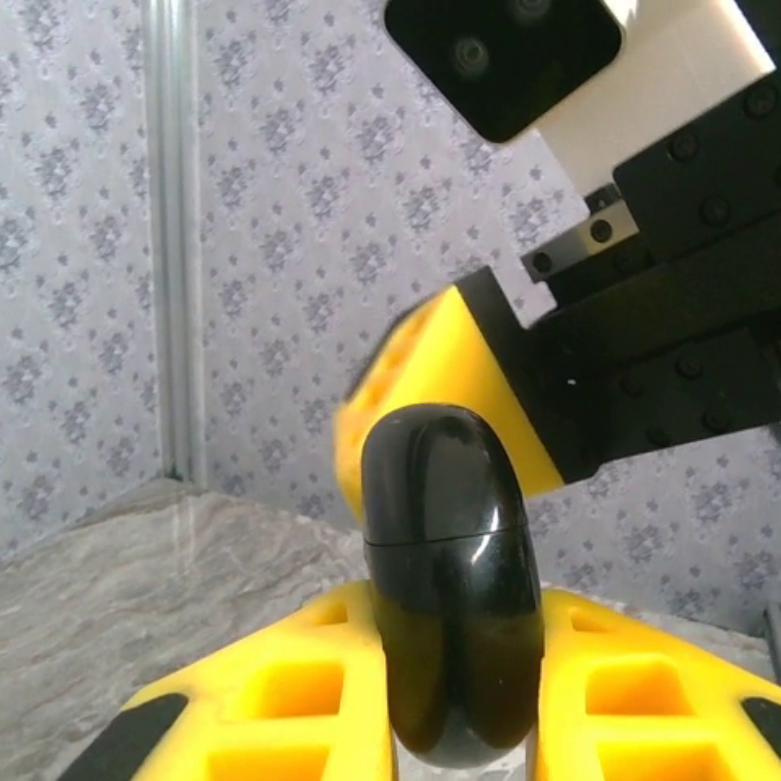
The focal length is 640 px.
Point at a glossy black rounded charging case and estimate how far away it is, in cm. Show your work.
Location: (456, 597)
Opposite edges: (373, 597), (535, 571)
Size in pixels = sqrt((535 - 373)^2 + (597 - 571)^2) = 164 px
Physical size ≈ 1.9 cm
Depth = focal length * physical size / size in pixels = 640 * 1.9 / 164 = 7.4 cm
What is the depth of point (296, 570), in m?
0.645
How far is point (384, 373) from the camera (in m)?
0.146
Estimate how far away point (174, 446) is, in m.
0.831
